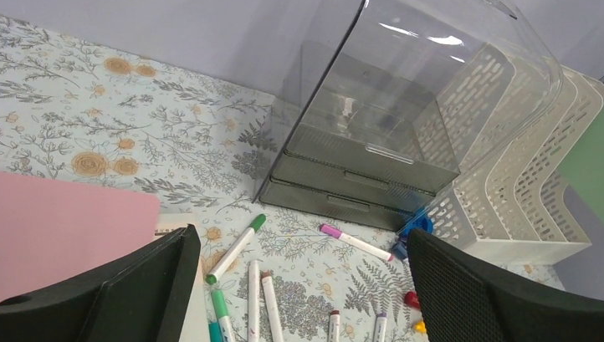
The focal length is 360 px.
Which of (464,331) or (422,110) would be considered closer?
(464,331)

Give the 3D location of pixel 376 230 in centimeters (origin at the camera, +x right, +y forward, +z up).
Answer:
(12.2, 58.0, -9.7)

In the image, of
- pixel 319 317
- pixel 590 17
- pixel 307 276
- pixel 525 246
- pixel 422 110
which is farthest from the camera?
pixel 590 17

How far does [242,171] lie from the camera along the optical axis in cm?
54.2

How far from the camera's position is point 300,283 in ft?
1.52

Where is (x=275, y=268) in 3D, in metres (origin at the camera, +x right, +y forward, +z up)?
(-0.034, 0.462, -0.127)

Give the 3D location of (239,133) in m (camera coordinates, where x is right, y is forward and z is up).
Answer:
(-0.101, 0.592, 0.061)

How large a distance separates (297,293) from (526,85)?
359 mm

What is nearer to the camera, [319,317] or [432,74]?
[432,74]

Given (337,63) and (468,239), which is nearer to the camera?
(337,63)

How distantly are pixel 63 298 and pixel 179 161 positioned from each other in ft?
1.48

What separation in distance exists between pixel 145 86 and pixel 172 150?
13.2 centimetres

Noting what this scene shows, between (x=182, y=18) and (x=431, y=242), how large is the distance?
0.56m

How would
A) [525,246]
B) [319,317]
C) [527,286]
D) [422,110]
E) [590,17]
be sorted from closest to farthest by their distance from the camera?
[527,286] < [422,110] < [319,317] < [525,246] < [590,17]

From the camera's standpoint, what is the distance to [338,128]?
1.357ft

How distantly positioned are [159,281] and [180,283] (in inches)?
0.70

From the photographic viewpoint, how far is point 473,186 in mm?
655

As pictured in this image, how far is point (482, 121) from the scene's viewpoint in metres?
0.42

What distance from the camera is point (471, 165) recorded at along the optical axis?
18.74 inches

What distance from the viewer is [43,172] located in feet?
1.37

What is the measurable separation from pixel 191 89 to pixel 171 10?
121 millimetres

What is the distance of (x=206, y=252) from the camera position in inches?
17.16

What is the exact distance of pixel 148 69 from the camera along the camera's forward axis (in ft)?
1.96
